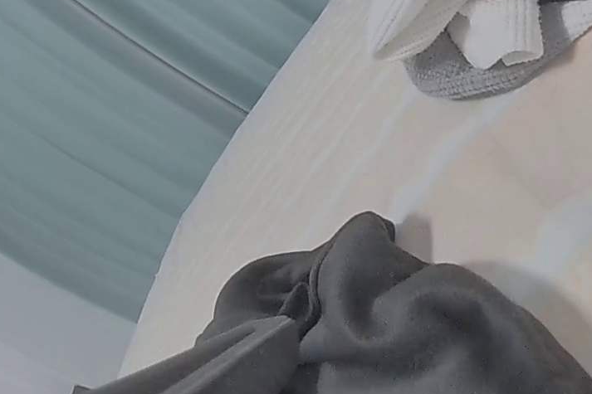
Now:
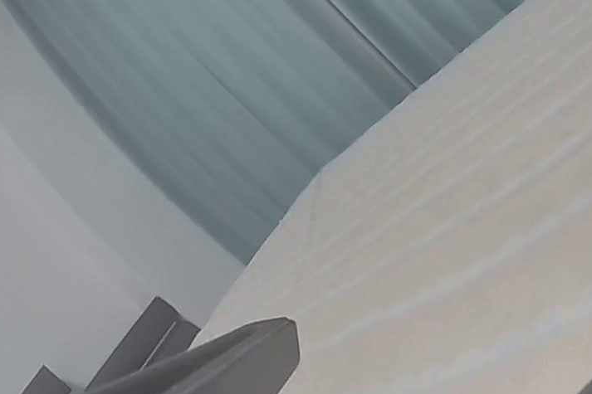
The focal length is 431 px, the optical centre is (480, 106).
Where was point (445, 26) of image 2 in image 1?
[263, 49]
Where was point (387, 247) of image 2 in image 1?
[206, 273]
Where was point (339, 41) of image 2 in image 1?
[169, 87]
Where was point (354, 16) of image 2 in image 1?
[176, 60]
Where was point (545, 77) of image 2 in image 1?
[300, 102]
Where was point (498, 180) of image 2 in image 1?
[258, 200]
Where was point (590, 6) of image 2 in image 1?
[340, 25]
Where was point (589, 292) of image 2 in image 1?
hidden
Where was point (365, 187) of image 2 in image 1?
[203, 224]
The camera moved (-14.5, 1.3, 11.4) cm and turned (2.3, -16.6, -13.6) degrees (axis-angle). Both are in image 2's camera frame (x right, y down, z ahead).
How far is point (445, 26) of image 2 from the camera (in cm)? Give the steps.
Match in image 1: (263, 49)
Lens distortion: too large to triangulate
Depth by eye ≈ 144.9 cm
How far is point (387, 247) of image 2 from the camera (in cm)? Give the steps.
Match in image 1: (206, 273)
Lens distortion: too large to triangulate
Depth by eye ≈ 43.4 cm
